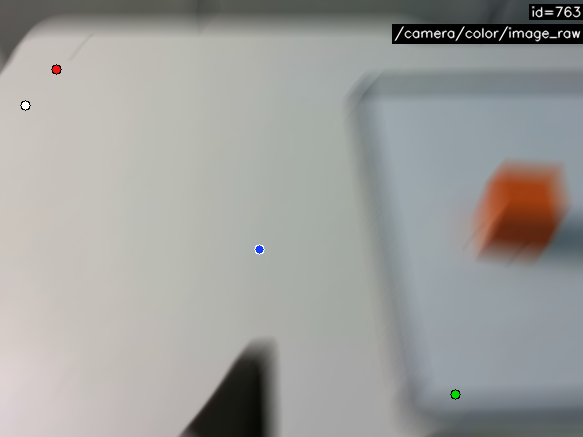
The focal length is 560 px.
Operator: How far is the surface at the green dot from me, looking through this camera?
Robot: 39.7 cm
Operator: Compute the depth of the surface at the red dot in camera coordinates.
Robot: 65.5 cm
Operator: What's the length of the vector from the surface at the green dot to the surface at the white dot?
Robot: 52.1 cm
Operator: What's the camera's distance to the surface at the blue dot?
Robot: 48.3 cm
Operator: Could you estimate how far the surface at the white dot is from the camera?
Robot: 61.0 cm
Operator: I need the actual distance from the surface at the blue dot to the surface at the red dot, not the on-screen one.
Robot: 36.2 cm
